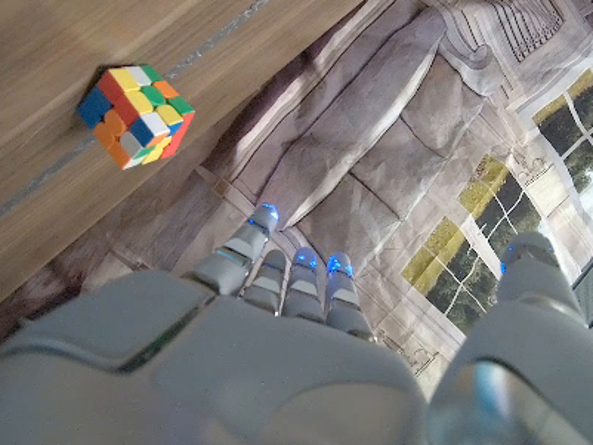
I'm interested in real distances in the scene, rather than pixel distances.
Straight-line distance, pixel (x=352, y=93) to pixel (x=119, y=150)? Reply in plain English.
The actual distance between pixel (x=352, y=93) and pixel (x=119, y=150) is close to 0.516 m.

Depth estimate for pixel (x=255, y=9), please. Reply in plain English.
Pixel (x=255, y=9) is at a depth of 0.382 m.

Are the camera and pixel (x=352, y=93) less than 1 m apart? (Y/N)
Y.

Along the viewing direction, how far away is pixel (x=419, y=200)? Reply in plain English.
From the lens, pixel (x=419, y=200) is about 0.663 m away.

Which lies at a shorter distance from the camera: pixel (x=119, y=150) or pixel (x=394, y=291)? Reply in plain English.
From the camera's viewpoint, the closer of pixel (x=119, y=150) and pixel (x=394, y=291) is pixel (x=119, y=150).

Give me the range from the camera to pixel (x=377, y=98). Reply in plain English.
Relative to the camera, pixel (x=377, y=98) sits at a depth of 0.700 m.

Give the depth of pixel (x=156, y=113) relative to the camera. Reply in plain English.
As far as I can tell, pixel (x=156, y=113) is 0.298 m from the camera.

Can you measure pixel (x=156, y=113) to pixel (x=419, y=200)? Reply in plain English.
Going straight from pixel (x=156, y=113) to pixel (x=419, y=200) covers 0.525 m.

